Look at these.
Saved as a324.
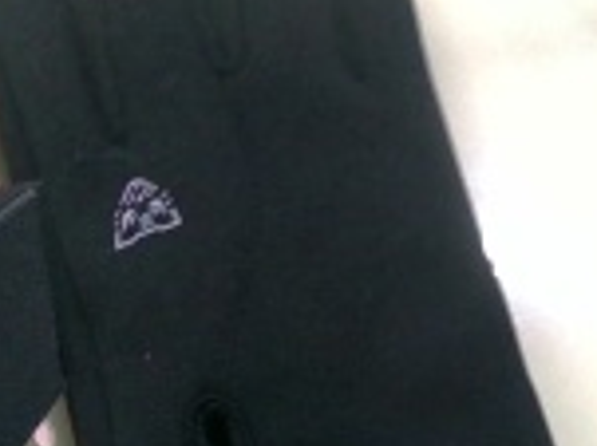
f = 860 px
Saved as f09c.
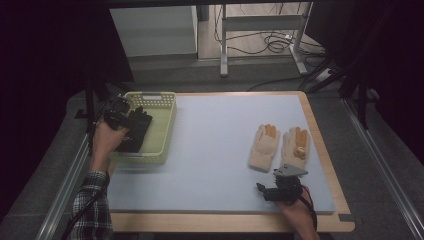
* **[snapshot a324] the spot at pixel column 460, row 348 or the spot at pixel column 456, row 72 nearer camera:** the spot at pixel column 460, row 348
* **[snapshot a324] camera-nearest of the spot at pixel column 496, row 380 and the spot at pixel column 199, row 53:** the spot at pixel column 496, row 380
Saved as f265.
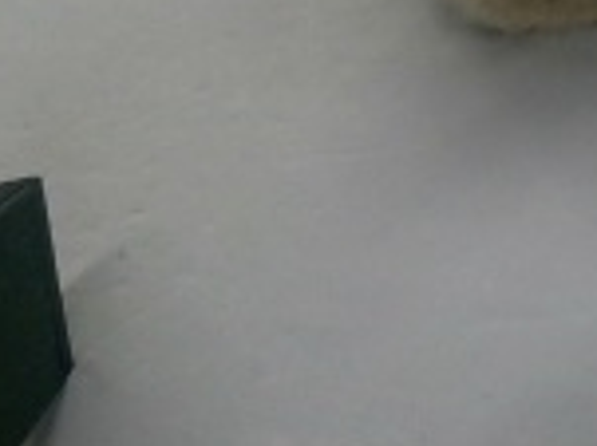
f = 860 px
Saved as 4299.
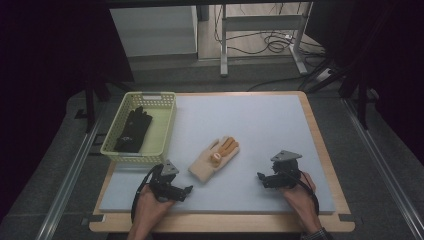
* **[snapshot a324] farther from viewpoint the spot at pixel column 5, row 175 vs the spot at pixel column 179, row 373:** the spot at pixel column 5, row 175
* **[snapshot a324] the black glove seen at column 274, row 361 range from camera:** 16.7 centimeters
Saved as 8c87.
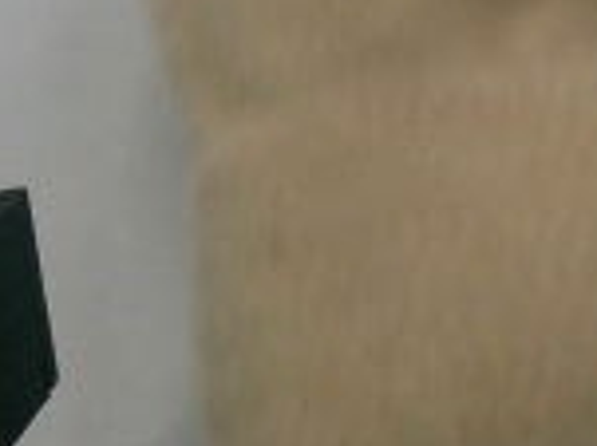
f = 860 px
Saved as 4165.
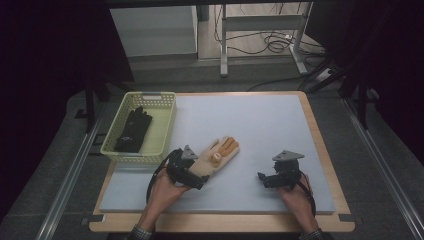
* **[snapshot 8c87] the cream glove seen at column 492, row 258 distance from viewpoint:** 10.1 centimeters
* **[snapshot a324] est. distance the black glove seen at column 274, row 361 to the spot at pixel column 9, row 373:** 8.9 centimeters
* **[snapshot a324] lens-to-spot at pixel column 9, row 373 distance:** 8.2 centimeters
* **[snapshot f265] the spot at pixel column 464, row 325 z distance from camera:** 9.7 centimeters
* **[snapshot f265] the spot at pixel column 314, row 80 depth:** 11.3 centimeters
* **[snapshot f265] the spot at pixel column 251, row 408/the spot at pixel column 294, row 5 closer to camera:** the spot at pixel column 251, row 408
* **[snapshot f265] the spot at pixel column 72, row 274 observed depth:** 10.5 centimeters
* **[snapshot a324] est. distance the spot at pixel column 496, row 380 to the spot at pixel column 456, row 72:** 8.1 centimeters
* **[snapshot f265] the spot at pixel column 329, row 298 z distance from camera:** 10.0 centimeters
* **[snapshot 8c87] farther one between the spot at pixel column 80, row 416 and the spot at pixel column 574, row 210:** the spot at pixel column 80, row 416
